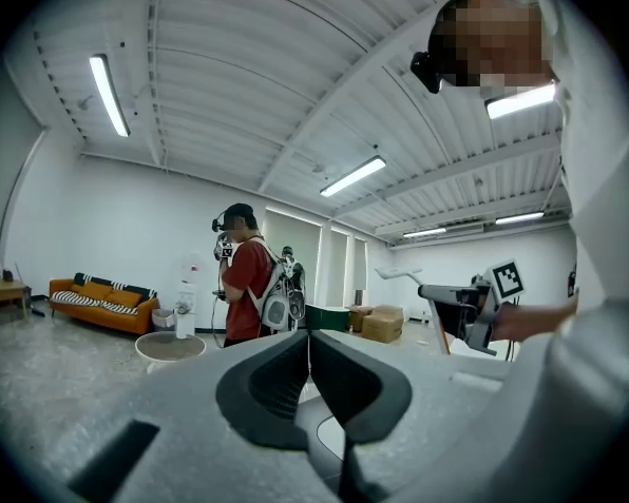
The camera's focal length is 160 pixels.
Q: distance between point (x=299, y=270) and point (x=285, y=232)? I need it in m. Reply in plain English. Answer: Estimated: 1.6 m.
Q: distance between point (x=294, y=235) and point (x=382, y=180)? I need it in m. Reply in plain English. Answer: Estimated: 2.1 m.
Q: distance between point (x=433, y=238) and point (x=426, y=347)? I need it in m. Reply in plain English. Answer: Estimated: 3.4 m.
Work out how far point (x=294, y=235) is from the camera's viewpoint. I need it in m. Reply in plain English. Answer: Around 3.6 m.
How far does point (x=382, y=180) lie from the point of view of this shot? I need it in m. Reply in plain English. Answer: Maybe 2.5 m.
